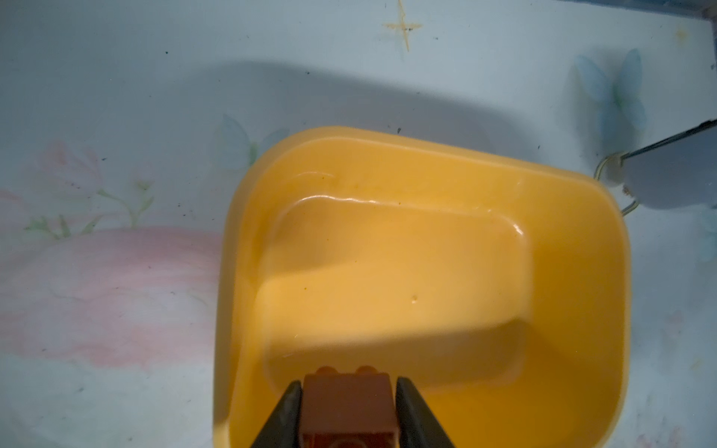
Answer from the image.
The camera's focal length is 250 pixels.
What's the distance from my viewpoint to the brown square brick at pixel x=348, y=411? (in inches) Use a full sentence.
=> Looking through the camera, the brown square brick at pixel x=348, y=411 is about 3.1 inches away.
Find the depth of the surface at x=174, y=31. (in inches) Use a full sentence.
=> Seen from the camera, the surface at x=174, y=31 lies at a depth of 5.8 inches.
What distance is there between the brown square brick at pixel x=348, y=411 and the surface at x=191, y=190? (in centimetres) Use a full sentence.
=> From the brown square brick at pixel x=348, y=411 to the surface at x=191, y=190 it is 14.0 centimetres.
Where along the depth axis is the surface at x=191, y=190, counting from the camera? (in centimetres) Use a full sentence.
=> The surface at x=191, y=190 is at a depth of 14.9 centimetres.
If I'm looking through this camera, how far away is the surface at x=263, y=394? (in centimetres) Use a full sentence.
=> In this image, the depth of the surface at x=263, y=394 is roughly 15.0 centimetres.
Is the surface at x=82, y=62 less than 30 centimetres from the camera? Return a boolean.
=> True
